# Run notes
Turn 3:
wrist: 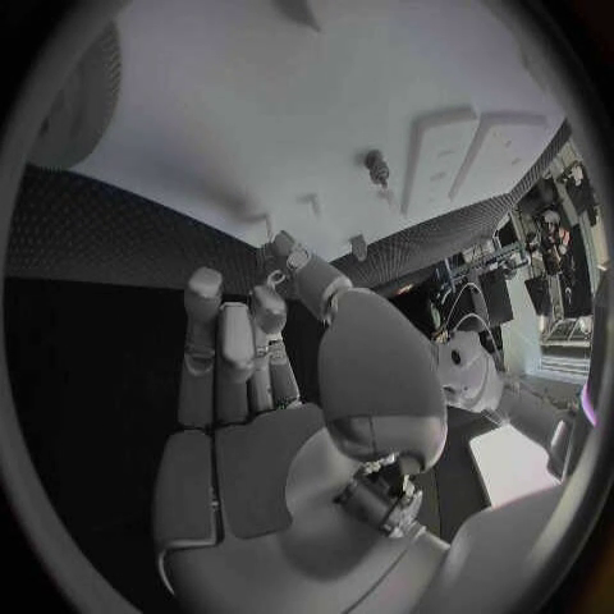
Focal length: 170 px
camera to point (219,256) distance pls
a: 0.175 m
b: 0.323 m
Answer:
a: 0.175 m
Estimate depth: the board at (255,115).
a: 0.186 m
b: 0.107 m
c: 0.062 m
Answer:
c: 0.062 m
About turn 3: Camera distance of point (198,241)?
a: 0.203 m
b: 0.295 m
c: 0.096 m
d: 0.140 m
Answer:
d: 0.140 m
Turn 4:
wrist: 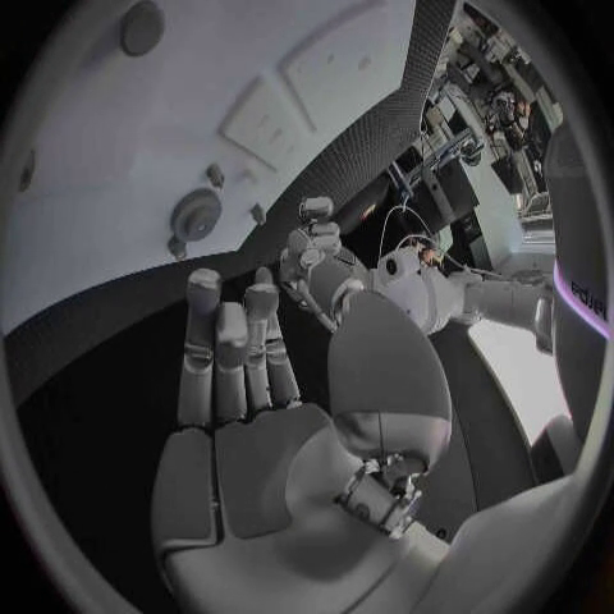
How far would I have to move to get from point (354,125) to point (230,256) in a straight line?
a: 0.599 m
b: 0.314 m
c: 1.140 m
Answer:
b: 0.314 m
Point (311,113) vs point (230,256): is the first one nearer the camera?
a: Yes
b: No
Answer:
a: Yes
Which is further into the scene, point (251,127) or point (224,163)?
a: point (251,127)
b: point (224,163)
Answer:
b: point (224,163)
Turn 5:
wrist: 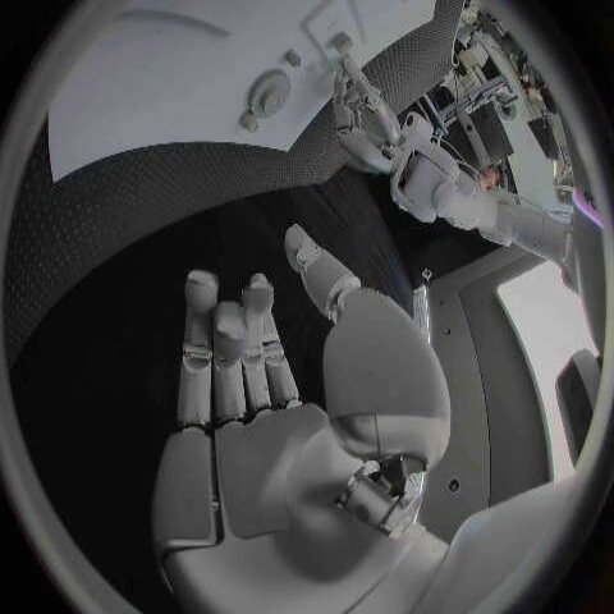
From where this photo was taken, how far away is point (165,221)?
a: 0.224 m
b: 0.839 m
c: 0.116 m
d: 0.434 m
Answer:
a: 0.224 m
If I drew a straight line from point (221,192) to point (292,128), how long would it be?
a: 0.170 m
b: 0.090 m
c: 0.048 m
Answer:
a: 0.170 m
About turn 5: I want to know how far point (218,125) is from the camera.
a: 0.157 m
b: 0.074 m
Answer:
a: 0.157 m
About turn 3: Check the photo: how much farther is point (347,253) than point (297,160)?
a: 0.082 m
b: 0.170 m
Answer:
b: 0.170 m
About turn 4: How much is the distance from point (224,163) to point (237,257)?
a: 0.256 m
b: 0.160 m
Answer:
a: 0.256 m
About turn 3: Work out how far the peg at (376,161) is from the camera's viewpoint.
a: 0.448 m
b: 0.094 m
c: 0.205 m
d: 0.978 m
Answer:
b: 0.094 m
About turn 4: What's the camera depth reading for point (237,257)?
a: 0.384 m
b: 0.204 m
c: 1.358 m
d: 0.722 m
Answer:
a: 0.384 m
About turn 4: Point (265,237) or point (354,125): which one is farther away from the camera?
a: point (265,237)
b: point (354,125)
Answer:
a: point (265,237)
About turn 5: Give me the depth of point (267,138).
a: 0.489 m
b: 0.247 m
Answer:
b: 0.247 m
